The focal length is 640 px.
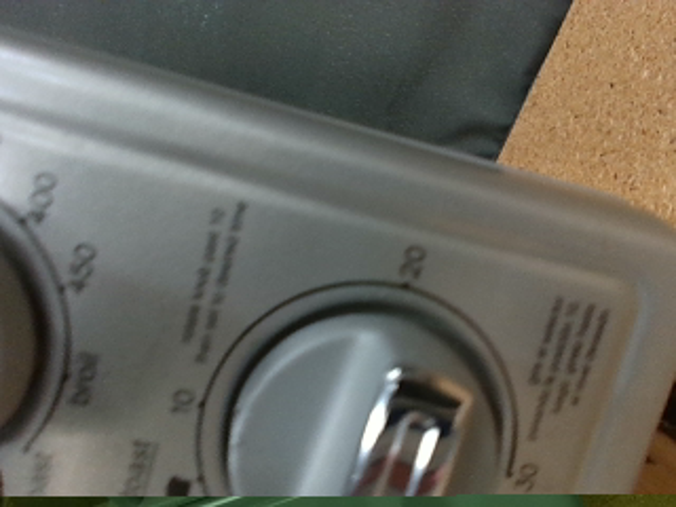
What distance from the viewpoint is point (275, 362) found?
83 mm

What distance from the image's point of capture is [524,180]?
0.293 feet

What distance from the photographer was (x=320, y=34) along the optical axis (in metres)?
0.335

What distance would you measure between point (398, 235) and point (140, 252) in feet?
0.108

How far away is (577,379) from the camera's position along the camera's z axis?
9.0cm

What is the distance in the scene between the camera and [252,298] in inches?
3.31

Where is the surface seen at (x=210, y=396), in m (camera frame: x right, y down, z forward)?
(-0.018, 0.019, 0.086)

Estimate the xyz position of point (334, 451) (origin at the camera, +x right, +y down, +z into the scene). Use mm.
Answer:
(-2, 24, 77)

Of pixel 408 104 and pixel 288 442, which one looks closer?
pixel 288 442

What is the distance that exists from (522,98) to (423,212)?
0.281m

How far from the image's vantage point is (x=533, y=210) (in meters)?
0.086

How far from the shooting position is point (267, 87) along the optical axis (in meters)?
0.344

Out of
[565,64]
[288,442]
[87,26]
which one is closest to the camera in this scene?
[288,442]

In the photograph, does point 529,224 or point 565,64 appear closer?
point 529,224

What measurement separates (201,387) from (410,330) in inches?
1.13

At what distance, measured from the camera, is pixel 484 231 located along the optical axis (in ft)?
0.280

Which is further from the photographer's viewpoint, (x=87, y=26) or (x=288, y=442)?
(x=87, y=26)

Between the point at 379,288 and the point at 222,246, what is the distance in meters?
0.021

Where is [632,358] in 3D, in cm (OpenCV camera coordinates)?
(4.0, 1.5, 9.1)

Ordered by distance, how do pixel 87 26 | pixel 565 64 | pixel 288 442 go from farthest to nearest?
pixel 87 26 → pixel 565 64 → pixel 288 442

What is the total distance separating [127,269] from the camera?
8.2 cm

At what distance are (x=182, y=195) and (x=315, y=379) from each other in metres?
0.028

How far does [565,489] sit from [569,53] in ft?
0.814
